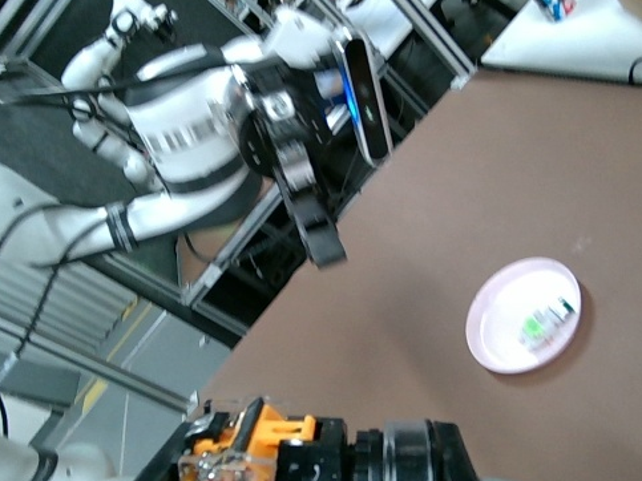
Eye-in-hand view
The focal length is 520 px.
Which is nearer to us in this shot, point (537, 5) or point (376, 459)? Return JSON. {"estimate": "point (376, 459)"}
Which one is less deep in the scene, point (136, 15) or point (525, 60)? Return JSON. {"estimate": "point (525, 60)"}
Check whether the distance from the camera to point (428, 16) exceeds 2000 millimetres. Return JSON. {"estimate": false}
